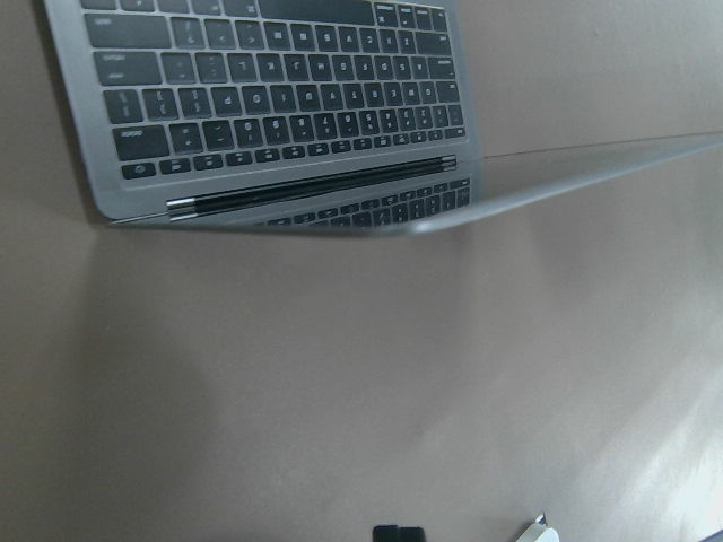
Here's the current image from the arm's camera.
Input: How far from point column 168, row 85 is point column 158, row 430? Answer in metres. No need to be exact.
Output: 0.18
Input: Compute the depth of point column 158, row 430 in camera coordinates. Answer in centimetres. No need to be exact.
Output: 28
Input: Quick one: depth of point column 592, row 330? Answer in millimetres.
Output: 580
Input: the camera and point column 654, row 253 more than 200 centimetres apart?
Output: no
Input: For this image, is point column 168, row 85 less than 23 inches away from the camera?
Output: yes
